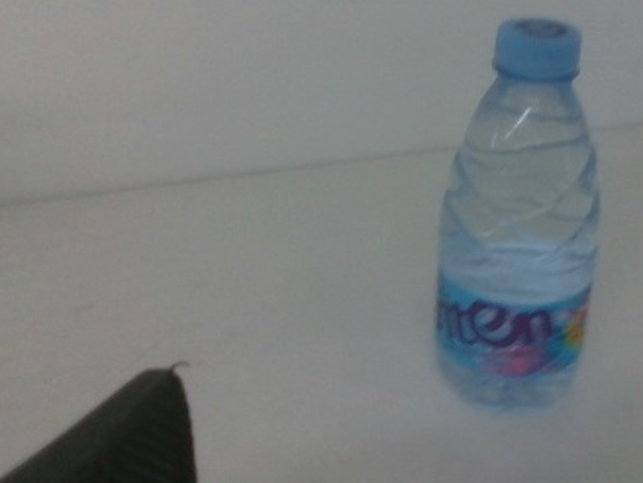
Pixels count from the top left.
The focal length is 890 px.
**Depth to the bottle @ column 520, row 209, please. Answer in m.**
0.328 metres

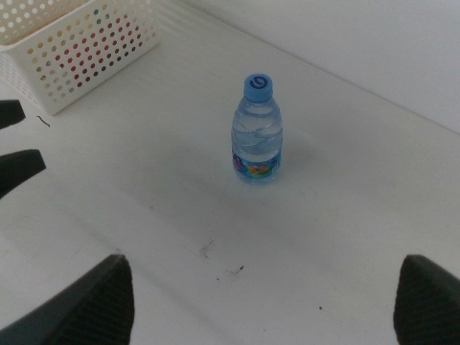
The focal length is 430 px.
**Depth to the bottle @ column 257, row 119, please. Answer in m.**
0.485 metres

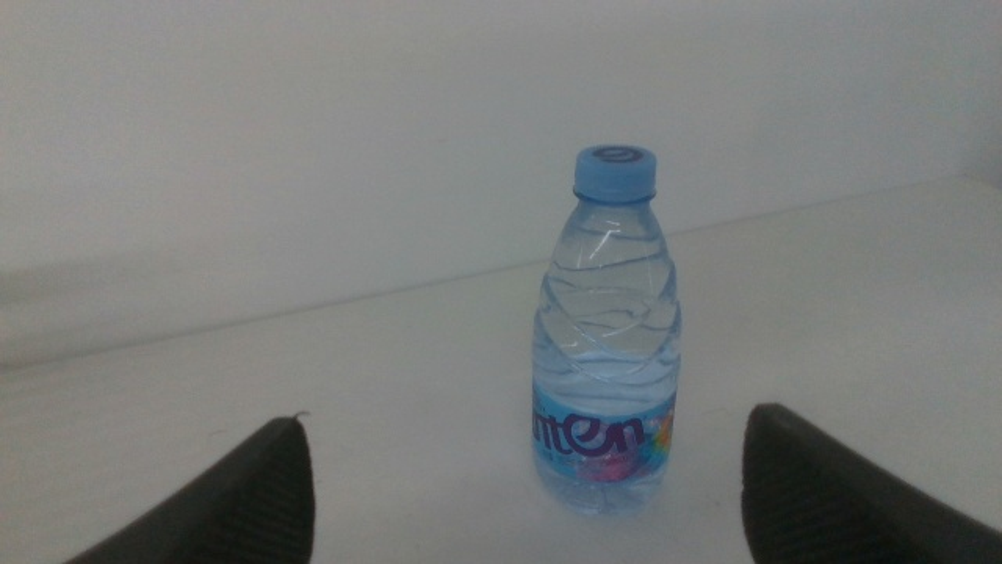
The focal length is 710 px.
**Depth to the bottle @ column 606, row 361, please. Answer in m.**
0.284 metres

